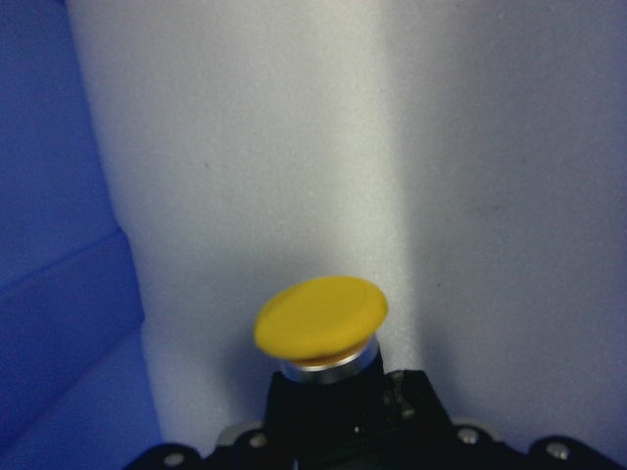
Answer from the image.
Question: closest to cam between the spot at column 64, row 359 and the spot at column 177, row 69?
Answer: spot at column 64, row 359

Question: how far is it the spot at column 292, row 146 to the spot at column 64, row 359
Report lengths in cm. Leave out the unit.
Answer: 9.0

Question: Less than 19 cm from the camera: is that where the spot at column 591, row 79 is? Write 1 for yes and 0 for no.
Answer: 1

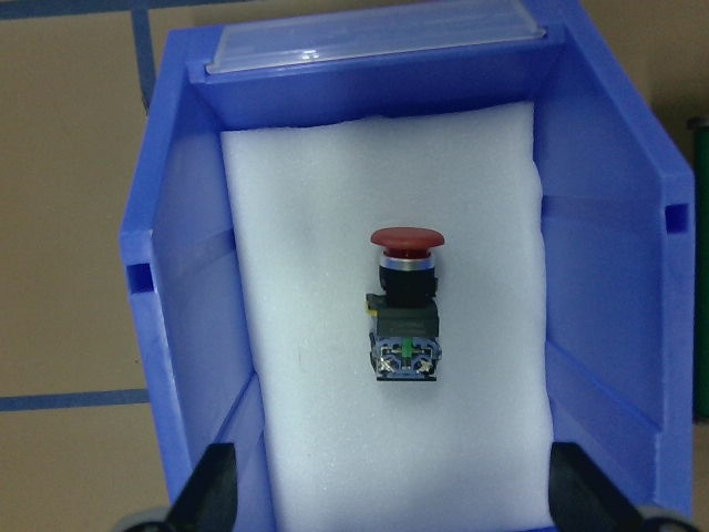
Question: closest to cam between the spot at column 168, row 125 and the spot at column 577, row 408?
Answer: spot at column 168, row 125

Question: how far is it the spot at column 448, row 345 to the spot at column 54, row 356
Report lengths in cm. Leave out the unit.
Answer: 24.7

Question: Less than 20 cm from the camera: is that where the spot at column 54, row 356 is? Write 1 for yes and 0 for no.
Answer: 0

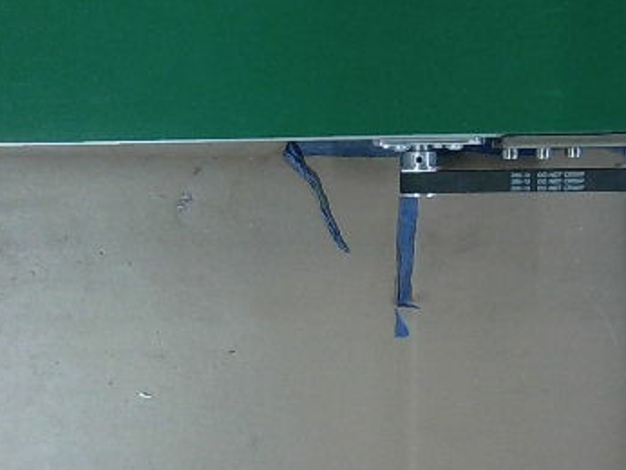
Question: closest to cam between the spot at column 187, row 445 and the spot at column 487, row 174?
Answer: spot at column 487, row 174

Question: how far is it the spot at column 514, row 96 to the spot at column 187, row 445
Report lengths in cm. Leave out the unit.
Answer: 25.2

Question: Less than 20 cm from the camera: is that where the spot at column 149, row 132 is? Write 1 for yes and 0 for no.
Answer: 0

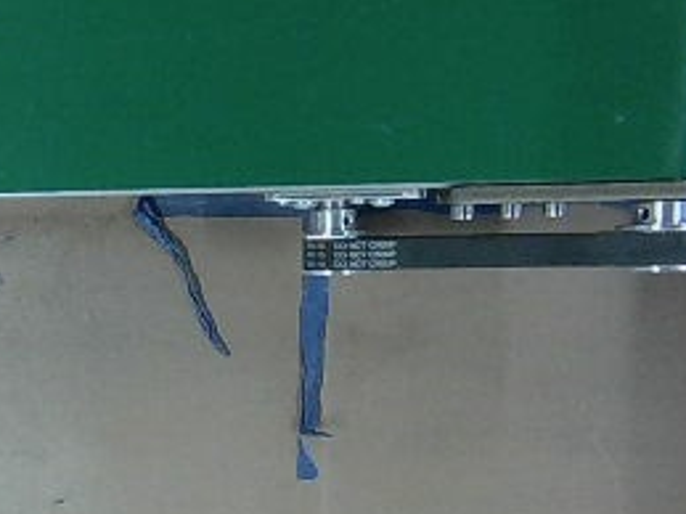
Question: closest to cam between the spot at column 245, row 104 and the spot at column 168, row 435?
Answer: spot at column 245, row 104

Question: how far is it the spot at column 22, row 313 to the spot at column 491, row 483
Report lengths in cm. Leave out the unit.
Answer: 18.4

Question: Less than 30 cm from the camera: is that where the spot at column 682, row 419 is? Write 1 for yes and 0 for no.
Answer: 0

